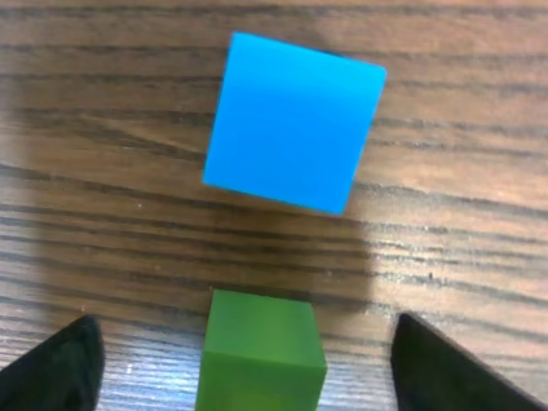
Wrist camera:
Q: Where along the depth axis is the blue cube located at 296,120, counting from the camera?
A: 74 millimeters, roughly.
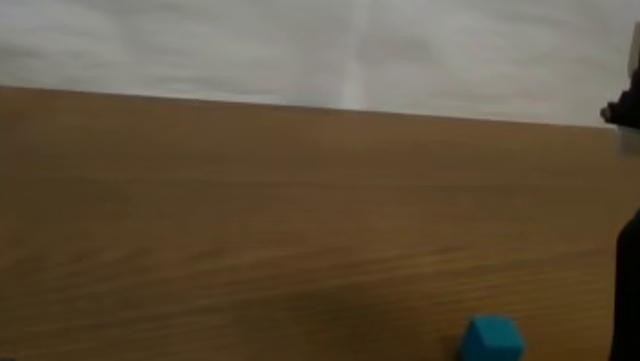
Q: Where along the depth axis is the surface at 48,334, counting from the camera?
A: 318 millimeters, roughly.
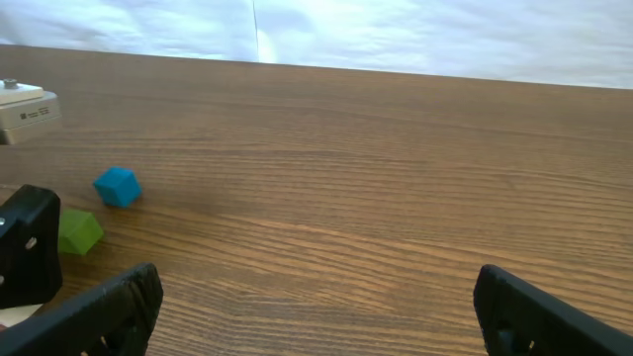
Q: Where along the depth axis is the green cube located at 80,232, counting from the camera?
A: 265 millimeters, roughly.
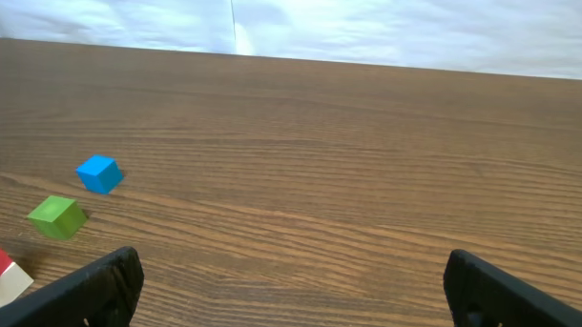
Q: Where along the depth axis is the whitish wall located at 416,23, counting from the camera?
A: 510 millimeters, roughly.
